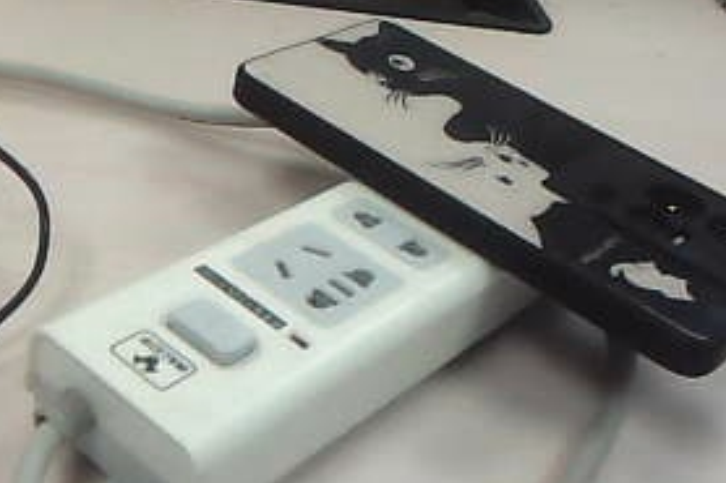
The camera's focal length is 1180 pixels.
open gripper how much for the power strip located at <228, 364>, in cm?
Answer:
5.8 centimeters.
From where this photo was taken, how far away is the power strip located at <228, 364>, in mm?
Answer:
275 millimeters.
